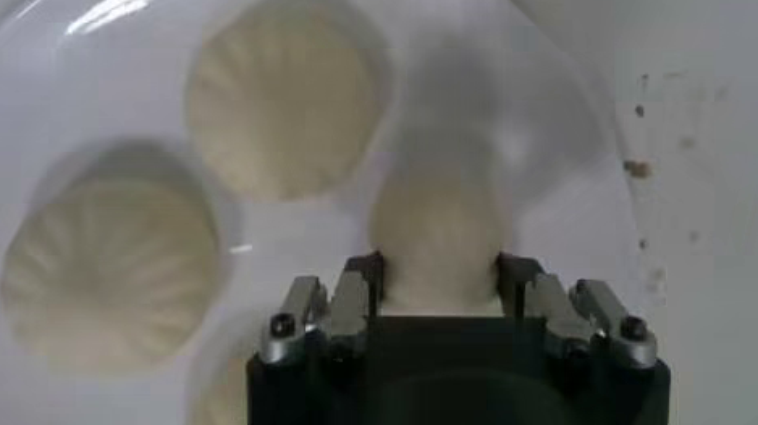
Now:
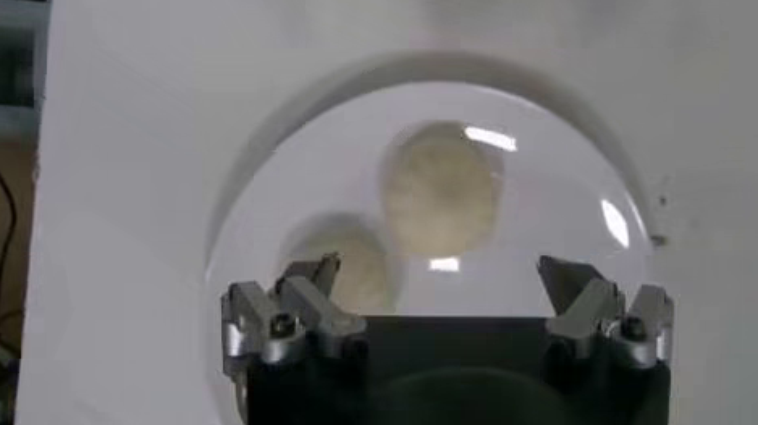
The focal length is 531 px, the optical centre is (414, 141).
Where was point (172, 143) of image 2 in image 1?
out of view
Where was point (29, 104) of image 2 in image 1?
out of view
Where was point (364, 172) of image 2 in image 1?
[164, 75]
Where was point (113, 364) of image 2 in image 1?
out of view
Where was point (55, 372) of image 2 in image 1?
out of view
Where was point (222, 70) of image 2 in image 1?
out of view
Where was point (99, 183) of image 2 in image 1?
out of view
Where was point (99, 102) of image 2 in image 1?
out of view
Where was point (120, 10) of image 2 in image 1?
out of view
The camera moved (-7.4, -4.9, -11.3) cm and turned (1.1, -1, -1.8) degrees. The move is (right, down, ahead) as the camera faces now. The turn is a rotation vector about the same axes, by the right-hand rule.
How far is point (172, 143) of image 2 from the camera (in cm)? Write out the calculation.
In image 1: out of view, so can't triangulate
Depth by eye ≈ 35.3 cm
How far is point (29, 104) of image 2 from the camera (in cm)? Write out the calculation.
In image 1: out of view, so can't triangulate
Depth by eye ≈ 83.0 cm
